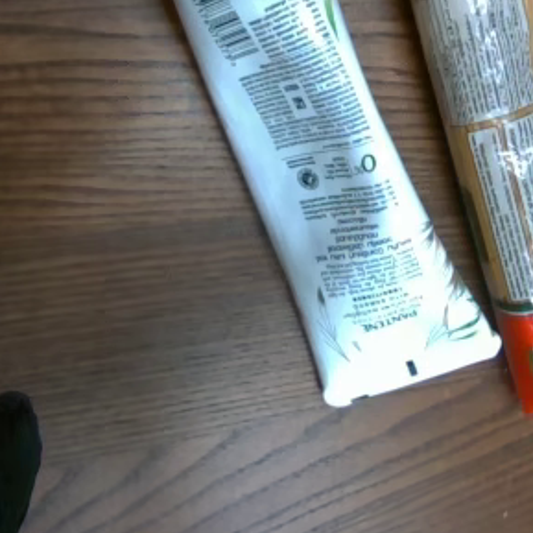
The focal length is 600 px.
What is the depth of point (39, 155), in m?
0.21
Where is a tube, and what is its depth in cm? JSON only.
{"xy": [391, 318], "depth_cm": 22.4}
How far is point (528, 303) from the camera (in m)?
0.25
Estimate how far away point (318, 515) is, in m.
0.27
